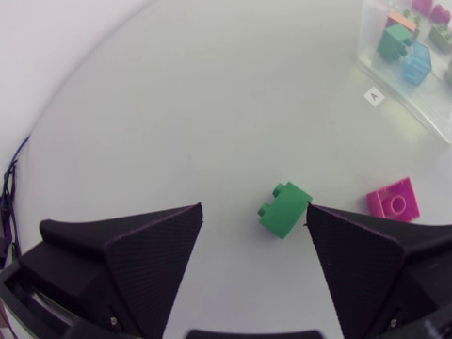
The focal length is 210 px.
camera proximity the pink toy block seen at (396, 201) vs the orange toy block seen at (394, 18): The pink toy block.
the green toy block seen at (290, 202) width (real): 1.9 cm.
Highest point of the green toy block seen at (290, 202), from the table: 3.0 cm.
